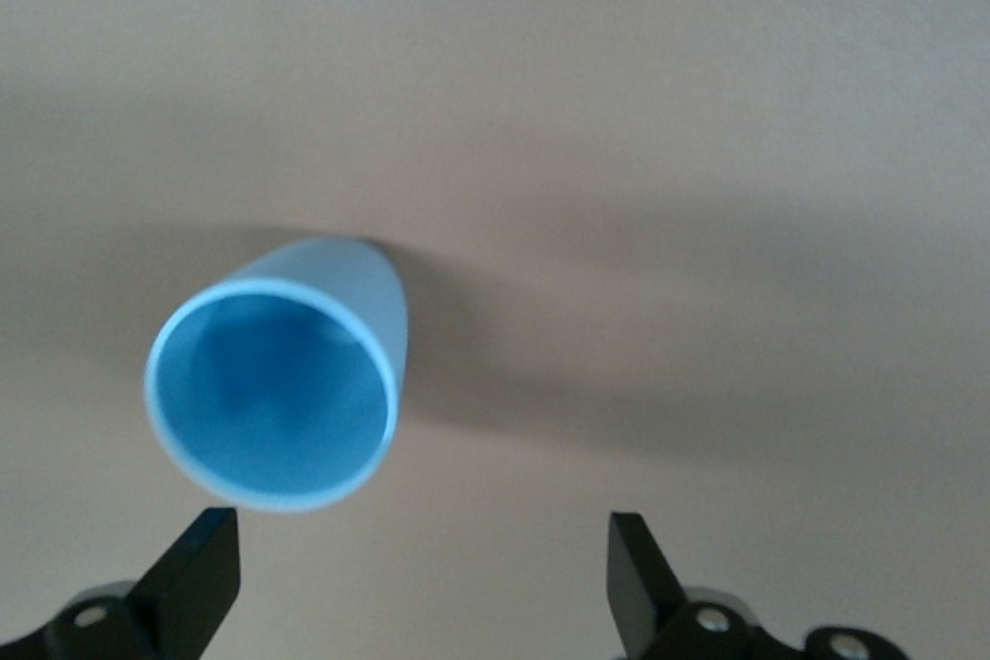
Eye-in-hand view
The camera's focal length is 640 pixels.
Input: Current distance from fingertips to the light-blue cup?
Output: About 0.128 m.
